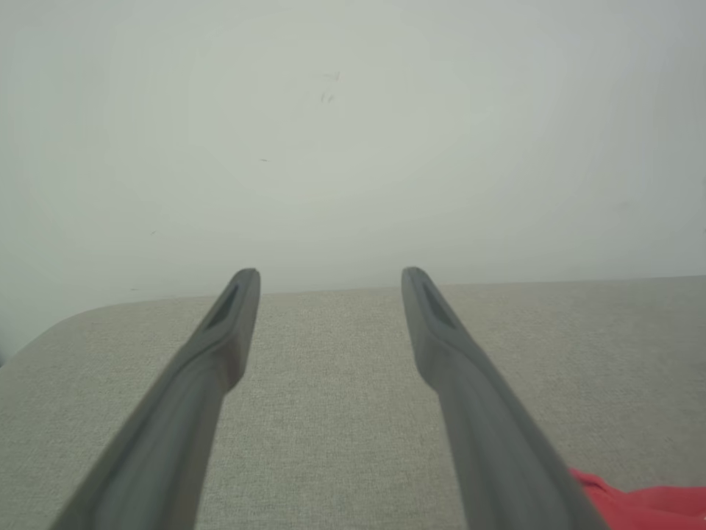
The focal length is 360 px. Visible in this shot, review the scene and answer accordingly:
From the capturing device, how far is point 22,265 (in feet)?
2.13

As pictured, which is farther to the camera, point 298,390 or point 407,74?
point 407,74

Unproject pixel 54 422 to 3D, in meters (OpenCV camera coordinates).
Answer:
(-0.259, 0.137, 0.301)

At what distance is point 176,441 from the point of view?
61 millimetres

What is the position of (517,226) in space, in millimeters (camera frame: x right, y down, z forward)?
(299, -72, 665)

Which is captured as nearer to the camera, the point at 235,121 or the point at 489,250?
the point at 235,121

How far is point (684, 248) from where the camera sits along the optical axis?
0.71 metres

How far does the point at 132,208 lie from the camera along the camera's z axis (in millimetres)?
612

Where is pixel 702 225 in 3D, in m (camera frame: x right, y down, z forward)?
(0.677, -0.076, 0.689)

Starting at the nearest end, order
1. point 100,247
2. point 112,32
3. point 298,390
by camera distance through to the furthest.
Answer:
point 298,390 < point 112,32 < point 100,247

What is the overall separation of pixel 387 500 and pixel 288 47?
1.870 ft

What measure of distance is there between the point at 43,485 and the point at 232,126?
497 mm

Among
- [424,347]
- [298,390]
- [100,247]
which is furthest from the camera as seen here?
[100,247]

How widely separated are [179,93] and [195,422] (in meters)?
0.61

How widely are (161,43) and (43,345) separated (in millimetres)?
447

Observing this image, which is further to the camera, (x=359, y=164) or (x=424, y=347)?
(x=359, y=164)

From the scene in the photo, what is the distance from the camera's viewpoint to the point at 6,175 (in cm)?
57.7

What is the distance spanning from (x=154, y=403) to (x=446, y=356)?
0.06 metres

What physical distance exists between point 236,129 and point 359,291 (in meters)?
0.33

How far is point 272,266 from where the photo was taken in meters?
0.67

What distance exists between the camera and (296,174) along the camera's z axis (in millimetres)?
601

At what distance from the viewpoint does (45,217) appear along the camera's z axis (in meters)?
0.61

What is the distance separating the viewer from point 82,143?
0.56 metres
